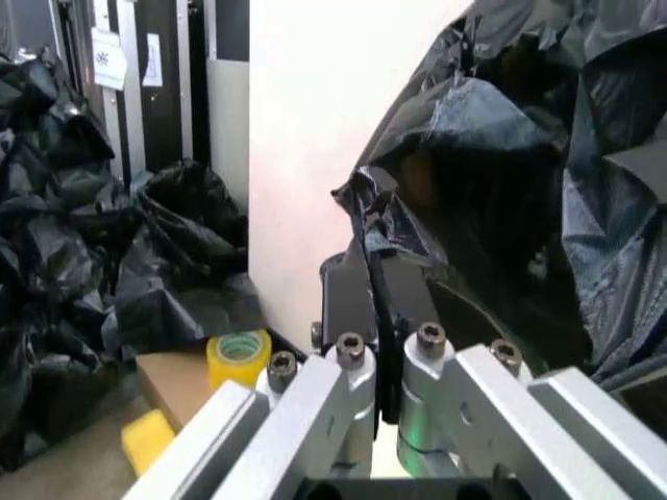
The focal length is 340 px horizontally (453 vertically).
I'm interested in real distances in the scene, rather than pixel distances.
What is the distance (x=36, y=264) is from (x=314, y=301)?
53.5 cm

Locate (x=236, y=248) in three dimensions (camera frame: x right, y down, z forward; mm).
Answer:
(-237, -4, 868)

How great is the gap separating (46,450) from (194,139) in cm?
76.4

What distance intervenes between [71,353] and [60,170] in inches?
15.14

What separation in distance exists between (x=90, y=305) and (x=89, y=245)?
164 mm

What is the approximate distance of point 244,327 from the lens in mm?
696

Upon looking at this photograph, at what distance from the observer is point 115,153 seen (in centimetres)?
92.2

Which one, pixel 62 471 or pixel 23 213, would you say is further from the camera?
pixel 23 213

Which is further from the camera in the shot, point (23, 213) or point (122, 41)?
point (122, 41)

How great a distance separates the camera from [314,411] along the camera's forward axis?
0.218 feet

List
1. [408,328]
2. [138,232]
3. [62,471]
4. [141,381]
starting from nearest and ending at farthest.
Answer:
1. [408,328]
2. [62,471]
3. [141,381]
4. [138,232]

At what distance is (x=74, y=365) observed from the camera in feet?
1.655

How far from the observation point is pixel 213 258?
85.1 centimetres

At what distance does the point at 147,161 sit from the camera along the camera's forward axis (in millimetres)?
985

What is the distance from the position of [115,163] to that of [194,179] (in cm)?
20.9

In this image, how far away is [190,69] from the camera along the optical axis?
1024 mm

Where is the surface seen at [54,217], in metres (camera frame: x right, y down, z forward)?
(-0.582, -0.053, 0.716)

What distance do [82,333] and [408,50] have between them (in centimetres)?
69.8

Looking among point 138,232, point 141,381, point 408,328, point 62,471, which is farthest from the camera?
point 138,232

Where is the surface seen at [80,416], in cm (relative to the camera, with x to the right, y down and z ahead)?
(-39.9, 20.0, 54.0)

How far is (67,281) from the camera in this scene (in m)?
0.658

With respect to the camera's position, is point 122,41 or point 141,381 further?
point 122,41

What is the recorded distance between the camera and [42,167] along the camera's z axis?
28.44 inches
